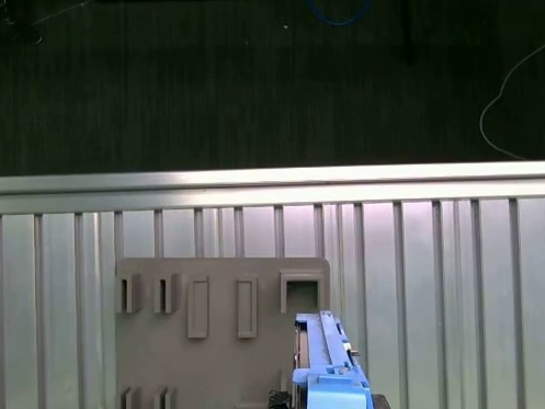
**Question:** Could you figure out which of the spot at pixel (540,381) and the spot at pixel (89,64) is farther away? Reply in plain English.
**Answer:** The spot at pixel (89,64) sits farther back.

**Question:** If you measured straight from the spot at pixel (34,311) to the spot at pixel (540,381) with a ruler, what would you get in m? Reply in plain English.
**Answer:** Around 0.51 m, point to point.

**Question:** What's the straight distance from the spot at pixel (454,72) over to the spot at pixel (523,378) in m? Reply in plain English.
**Answer:** Estimated: 1.07 m.

**Question:** Given the spot at pixel (432,7) and the spot at pixel (523,378), return the one farther from the camera. Reply in plain English.
**Answer:** The spot at pixel (432,7) is further.

**Question:** In terms of distance from the camera, does the spot at pixel (519,112) exceed the spot at pixel (34,311)? Write 1 for yes and 0 for no.
**Answer:** 1

